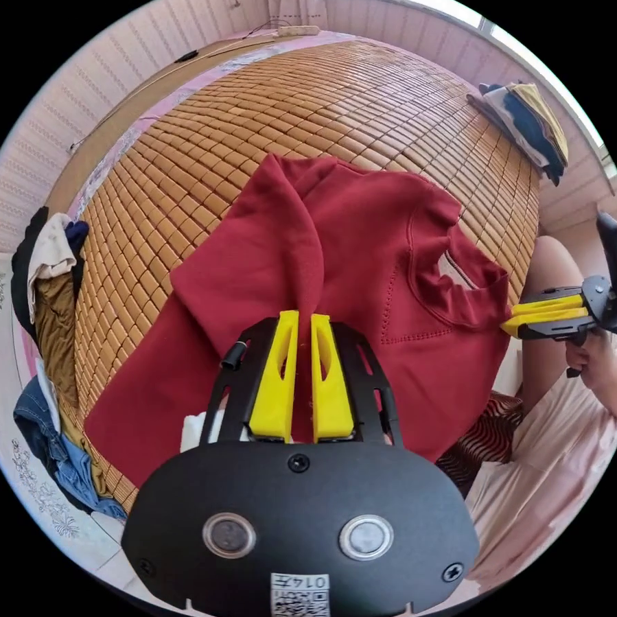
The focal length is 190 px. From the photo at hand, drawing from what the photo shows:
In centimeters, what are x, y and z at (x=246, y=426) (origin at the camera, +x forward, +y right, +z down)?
(6.0, -2.2, 4.3)

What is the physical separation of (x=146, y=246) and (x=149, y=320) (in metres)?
0.110

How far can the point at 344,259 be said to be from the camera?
180 millimetres

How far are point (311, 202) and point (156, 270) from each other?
0.720ft

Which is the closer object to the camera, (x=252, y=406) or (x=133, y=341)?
(x=252, y=406)

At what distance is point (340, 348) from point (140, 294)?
27.9cm

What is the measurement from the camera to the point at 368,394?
0.232 ft

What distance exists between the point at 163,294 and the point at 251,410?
0.738ft

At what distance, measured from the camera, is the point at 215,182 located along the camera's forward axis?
0.716 feet

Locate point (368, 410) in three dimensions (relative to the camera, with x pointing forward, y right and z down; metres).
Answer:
(0.065, 0.023, 0.038)

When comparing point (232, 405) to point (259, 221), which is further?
point (259, 221)

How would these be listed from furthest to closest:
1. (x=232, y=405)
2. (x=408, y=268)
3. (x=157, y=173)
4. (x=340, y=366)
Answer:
1. (x=157, y=173)
2. (x=408, y=268)
3. (x=340, y=366)
4. (x=232, y=405)

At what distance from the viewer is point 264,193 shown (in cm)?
18.5

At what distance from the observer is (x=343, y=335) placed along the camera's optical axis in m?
0.102

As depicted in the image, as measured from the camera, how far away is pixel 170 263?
0.690 ft

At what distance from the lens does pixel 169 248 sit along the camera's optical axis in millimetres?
212

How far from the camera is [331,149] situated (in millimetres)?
213

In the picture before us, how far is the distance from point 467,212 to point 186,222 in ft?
1.267

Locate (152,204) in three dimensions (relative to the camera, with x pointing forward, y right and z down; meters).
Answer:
(0.219, -0.247, -0.167)

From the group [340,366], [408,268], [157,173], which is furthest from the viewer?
[157,173]

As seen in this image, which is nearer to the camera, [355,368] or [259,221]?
[355,368]

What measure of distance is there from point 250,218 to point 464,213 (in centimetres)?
27.9

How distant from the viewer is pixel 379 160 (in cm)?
20.8
